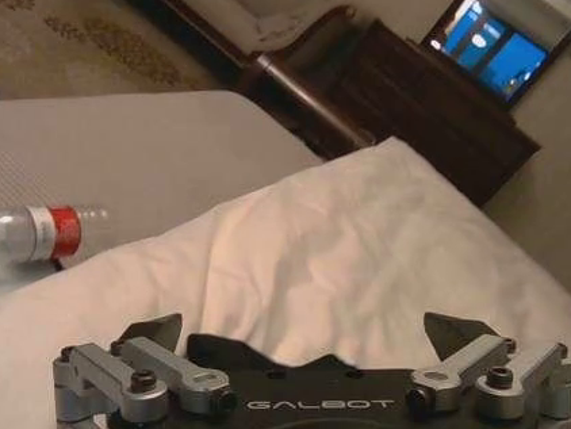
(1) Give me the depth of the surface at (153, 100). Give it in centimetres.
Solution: Its depth is about 123.6 cm.
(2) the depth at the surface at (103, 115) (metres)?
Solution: The depth is 1.029 m.
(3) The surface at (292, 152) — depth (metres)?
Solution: Estimated at 1.563 m.
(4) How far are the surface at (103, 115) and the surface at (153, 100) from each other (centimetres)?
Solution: They're about 22.5 cm apart.
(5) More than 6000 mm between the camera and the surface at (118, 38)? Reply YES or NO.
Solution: NO
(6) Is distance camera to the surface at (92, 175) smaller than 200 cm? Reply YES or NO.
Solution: YES
